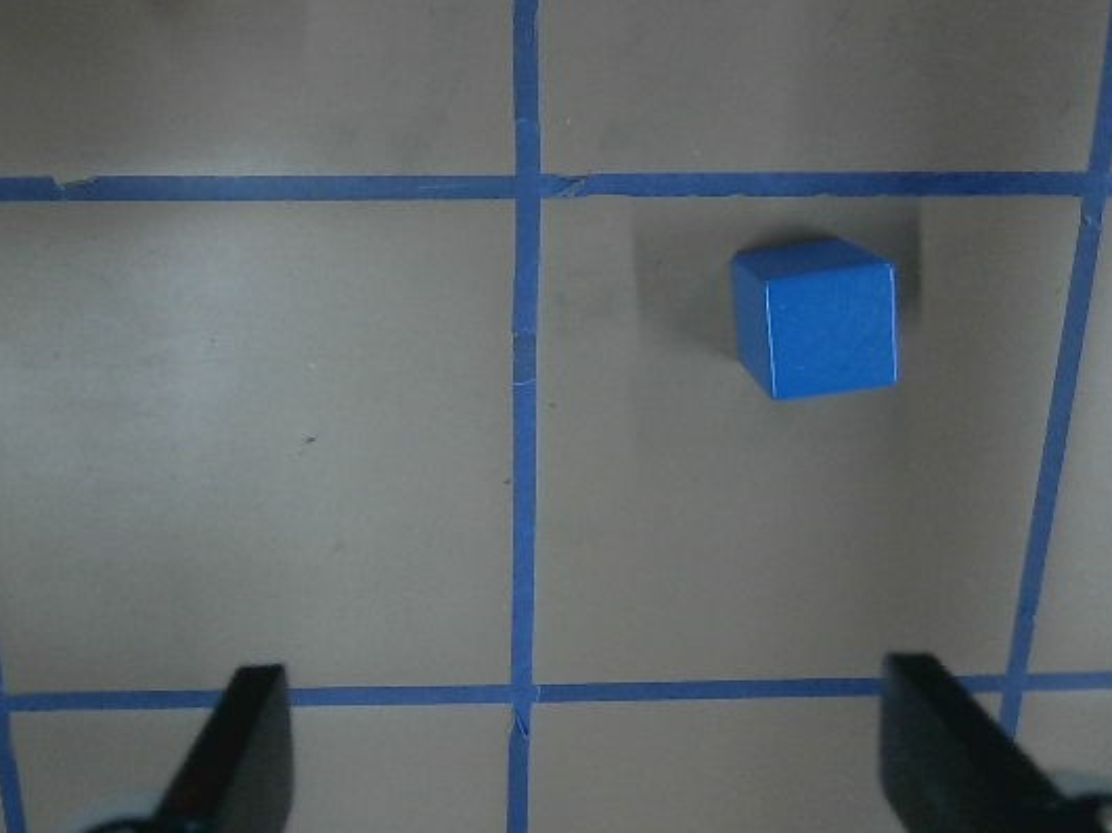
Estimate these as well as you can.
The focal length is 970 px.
### What would you say the width of the blue block at x=817, y=304 is?
around 2.4 in

